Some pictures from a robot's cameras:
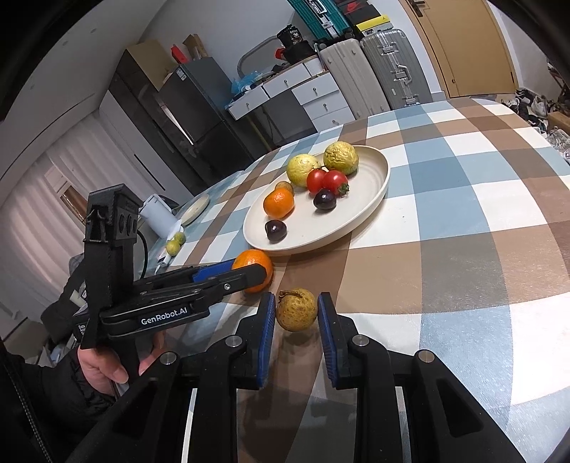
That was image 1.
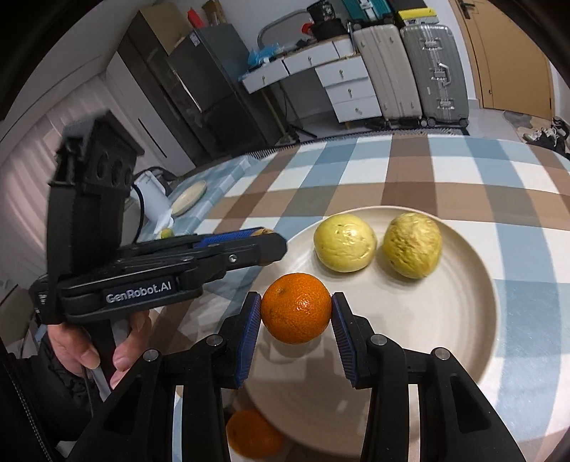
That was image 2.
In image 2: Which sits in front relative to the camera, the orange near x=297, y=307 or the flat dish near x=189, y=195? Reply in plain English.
The orange is nearer.
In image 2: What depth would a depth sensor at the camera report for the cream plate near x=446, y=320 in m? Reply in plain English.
Looks like 0.122 m.
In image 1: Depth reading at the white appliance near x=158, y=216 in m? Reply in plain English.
Looks like 0.993 m.
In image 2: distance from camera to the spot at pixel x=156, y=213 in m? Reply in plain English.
The depth is 0.887 m.
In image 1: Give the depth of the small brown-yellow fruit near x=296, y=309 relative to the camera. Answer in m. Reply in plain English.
It's roughly 0.116 m from the lens.
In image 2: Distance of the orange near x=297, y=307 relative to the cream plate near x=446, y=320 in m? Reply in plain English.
Close to 0.109 m.
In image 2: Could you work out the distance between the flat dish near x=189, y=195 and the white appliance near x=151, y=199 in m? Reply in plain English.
I'd say 0.249 m.
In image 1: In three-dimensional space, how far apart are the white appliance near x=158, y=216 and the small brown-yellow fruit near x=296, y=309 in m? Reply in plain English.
Close to 1.153 m.
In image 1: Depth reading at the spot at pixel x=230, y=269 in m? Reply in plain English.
The spot at pixel x=230, y=269 sits about 0.225 m away.
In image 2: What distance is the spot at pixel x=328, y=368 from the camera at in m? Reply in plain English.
Roughly 0.141 m from the viewpoint.
